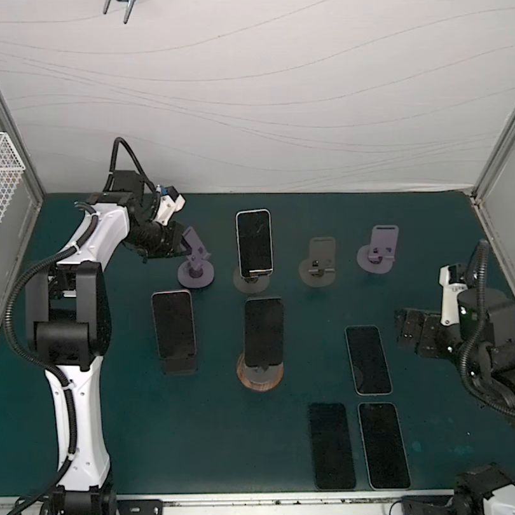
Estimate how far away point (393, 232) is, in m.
1.04
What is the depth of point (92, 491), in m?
0.65
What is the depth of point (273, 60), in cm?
97.9
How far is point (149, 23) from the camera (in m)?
0.87
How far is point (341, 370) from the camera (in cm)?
92.7
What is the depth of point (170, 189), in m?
0.97
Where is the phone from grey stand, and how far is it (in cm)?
(381, 432), 84.2 cm
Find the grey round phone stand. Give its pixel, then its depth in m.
(317, 269), 1.041 m
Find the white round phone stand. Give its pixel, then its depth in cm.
(254, 283), 106.5 cm
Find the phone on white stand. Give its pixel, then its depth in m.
(252, 227), 0.980 m
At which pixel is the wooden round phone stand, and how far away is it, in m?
(258, 379), 0.911 m
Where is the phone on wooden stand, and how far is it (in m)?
(264, 315), 0.825 m
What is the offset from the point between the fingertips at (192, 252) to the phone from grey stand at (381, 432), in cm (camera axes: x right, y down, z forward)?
36.1, 32.0, -16.4
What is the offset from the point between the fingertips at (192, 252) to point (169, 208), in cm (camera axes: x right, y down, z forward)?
-4.2, -9.3, -4.9
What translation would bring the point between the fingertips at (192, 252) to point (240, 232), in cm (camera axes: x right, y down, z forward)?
10.3, -4.4, -2.2
